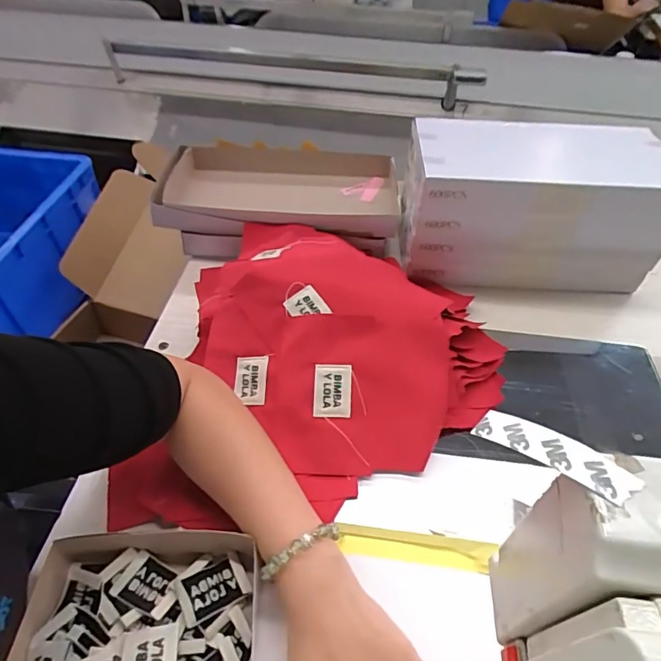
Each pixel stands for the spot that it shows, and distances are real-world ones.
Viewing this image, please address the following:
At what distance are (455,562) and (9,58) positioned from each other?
1376 millimetres

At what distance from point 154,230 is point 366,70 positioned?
57.5 cm

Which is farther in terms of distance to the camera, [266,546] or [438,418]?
[438,418]

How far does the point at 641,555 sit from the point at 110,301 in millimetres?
833

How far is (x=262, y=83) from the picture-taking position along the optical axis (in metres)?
1.081

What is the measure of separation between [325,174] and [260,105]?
0.463 m

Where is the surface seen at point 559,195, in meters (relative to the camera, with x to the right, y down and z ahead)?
(0.247, -0.145, 0.502)

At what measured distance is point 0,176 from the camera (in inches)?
37.18

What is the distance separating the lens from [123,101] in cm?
107.2

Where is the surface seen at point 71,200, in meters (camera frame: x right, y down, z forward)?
(-0.469, -0.235, 0.844)

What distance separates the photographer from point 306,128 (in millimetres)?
1045

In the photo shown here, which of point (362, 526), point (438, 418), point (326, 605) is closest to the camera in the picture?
point (326, 605)

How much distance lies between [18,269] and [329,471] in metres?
0.645

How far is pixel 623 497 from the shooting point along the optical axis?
0.526ft

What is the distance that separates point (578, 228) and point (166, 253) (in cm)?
65.6

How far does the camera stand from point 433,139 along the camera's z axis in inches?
22.90

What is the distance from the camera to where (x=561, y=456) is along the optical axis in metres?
0.172

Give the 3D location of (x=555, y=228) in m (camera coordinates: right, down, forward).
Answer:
(0.260, -0.118, 0.538)

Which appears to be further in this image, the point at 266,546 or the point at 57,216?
the point at 57,216

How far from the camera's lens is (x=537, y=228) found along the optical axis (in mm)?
539

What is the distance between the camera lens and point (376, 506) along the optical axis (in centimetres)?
40.4

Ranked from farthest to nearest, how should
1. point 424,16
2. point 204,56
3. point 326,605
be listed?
point 424,16 > point 204,56 > point 326,605

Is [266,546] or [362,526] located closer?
[266,546]
